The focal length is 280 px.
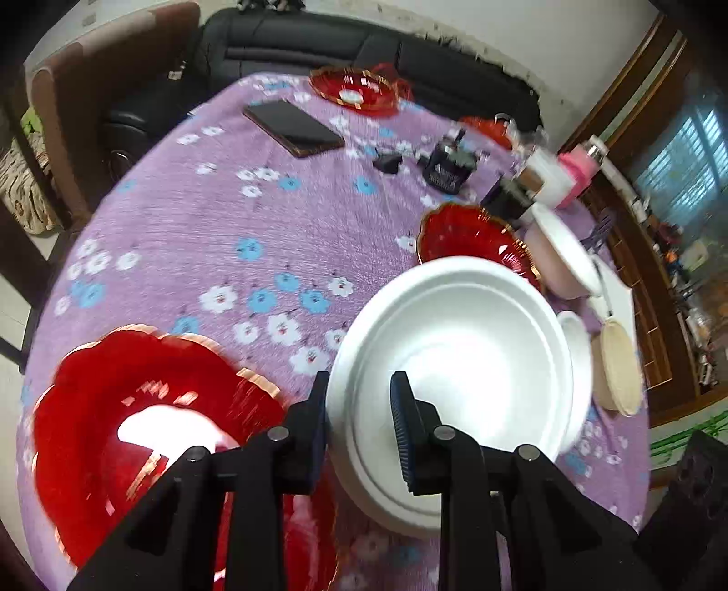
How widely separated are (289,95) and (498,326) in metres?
0.46

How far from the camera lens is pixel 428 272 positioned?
117mm

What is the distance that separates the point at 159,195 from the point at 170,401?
0.20 metres

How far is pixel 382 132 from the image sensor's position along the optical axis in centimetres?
36.6

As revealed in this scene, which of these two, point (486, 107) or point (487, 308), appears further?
point (486, 107)

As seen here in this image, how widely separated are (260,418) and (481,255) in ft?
0.87

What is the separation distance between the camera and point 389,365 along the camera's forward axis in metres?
0.13

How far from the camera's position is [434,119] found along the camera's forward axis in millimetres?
442

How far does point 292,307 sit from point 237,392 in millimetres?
86

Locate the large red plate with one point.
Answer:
[136,436]

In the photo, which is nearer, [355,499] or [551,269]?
[355,499]

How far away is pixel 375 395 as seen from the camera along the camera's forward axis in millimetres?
124

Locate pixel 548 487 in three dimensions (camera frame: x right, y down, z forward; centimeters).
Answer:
(5.0, 4.9, 5.1)

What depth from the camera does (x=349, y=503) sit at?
0.16 metres

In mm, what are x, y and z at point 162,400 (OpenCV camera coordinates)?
(-129, 60, 138)

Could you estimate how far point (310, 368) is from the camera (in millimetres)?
192

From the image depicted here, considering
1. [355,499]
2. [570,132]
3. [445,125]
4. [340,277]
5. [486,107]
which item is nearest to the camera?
[355,499]

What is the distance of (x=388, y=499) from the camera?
0.10 metres
